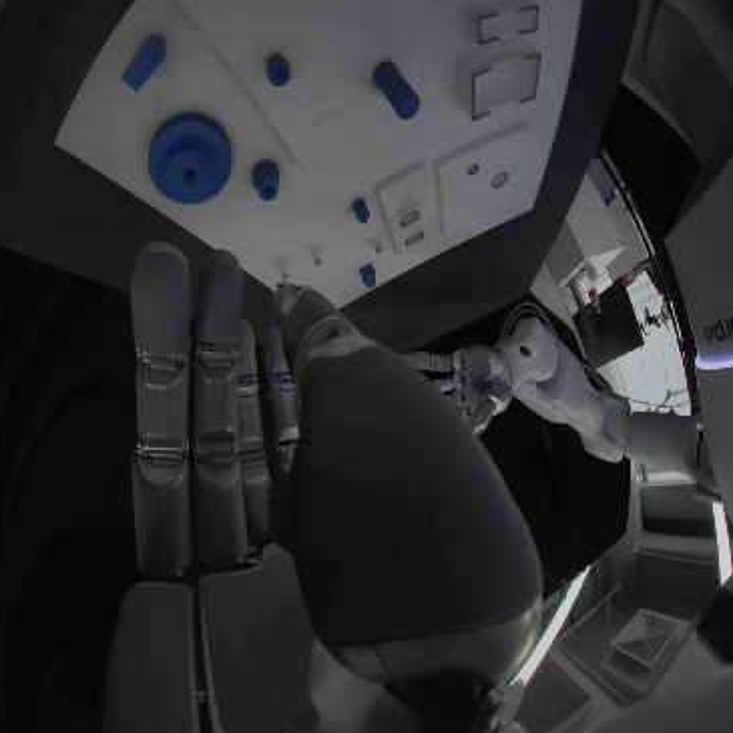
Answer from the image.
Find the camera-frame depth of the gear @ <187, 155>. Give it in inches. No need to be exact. The depth is 5 inches.
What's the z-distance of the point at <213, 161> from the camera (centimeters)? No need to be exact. 15 centimeters or so.
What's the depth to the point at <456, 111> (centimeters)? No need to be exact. Maybe 20 centimeters.
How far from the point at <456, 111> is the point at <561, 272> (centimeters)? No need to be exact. Best guess: 167 centimeters.
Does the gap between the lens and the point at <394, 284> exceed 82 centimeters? No
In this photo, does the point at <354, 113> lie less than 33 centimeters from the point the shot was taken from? Yes
